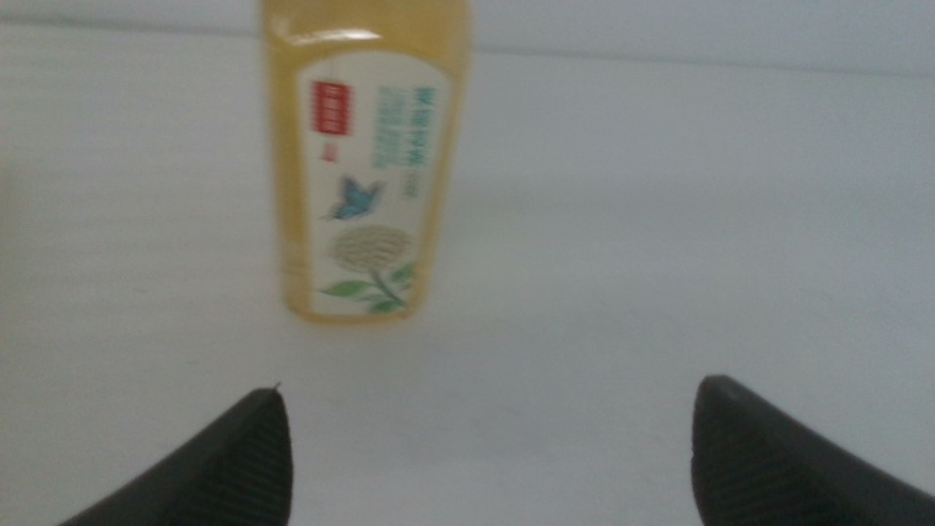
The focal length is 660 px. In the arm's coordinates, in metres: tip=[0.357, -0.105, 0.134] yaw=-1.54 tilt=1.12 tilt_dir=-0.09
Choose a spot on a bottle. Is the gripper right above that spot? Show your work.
Bottle: at (365, 161)
Going straight down, the gripper lands: below the image
Error right in the image ≈ -0.028 m
Error up in the image ≈ 0.101 m
Image right, in the arm's axes = (cos(yaw), sin(yaw)) = (cos(-1.54), sin(-1.54)) = (0.031, -1.000)
Image up, in the arm's axes = (-sin(yaw), cos(yaw)) = (1.000, 0.031)
Move = error right · image right + error up · image up = -0.028 · (0.031, -1.000) + 0.101 · (1.000, 0.031) = (0.100, 0.031) m
Target = tip + move = (0.357, -0.105) + (0.100, 0.031) = (0.457, -0.074) m
Distance to move = √(0.100² + 0.031²) = 0.105 m
Lined up (within 0.02 m)? 0.105 ≥ 0.02, so no
